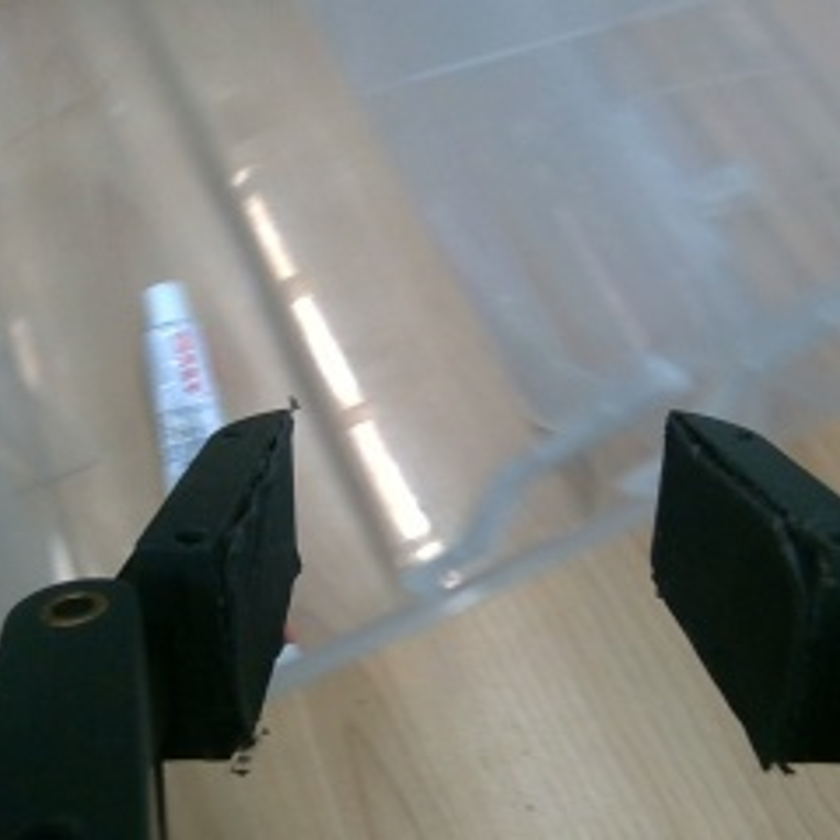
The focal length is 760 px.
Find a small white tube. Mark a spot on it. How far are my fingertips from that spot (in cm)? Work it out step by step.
Where the fingertips would meet: pixel (471, 463), depth ≈ 11.2 cm
Small white tube: pixel (183, 386), depth ≈ 26.7 cm
Forward = object depth - fingertip depth = 26.7 - 11.2 = 15.5 cm
Right of the fingertips ≈ -8.9 cm
Down from the fingertips ≈ -1.8 cm
Straight-line distance = sqrt(forward^2 + right^2 + down^2) = sqrt(15.5^2 + (-8.9)^2 + (-1.8)^2) = 18.0 cm
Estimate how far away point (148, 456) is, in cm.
25.7
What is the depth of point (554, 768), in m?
0.237
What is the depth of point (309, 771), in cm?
23.0
